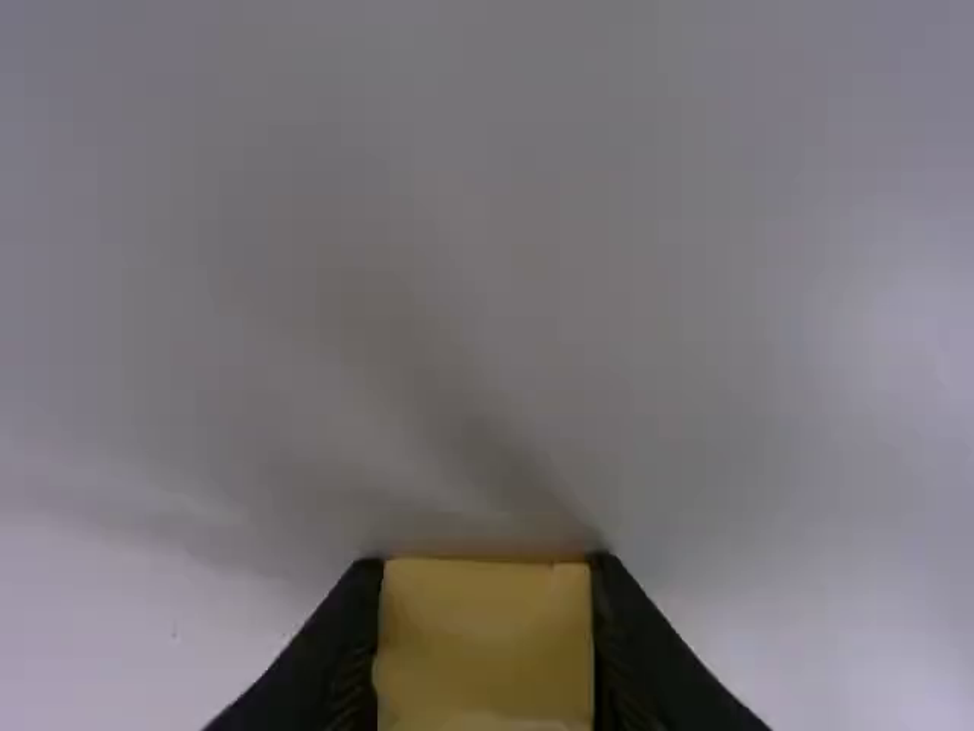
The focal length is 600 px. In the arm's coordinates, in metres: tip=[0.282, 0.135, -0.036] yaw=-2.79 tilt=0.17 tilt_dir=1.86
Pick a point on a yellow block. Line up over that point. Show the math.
Yellow block: at (484, 643)
Going straight down, the gripper lands at: (493, 591)
Error right in the image ≈ -0.002 m
Error up in the image ≈ 0.004 m
Image right, in the arm's axes = (cos(yaw), sin(yaw)) = (cos(-2.79), sin(-2.79)) = (-0.939, -0.344)
Image up, in the arm's axes = (-sin(yaw), cos(yaw)) = (0.344, -0.939)
Move = error right × image right + error up × image up = -0.002 × (-0.939, -0.344) + 0.004 × (0.344, -0.939) = (0.003, -0.003) m
Target = tip + move = (0.282, 0.135) + (0.003, -0.003) = (0.285, 0.132) m
Length of the move = √(0.003² + (-0.003)²) = 0.004 m
Already lined up (within 0.02 m)? 0.004 < 0.02, so yes
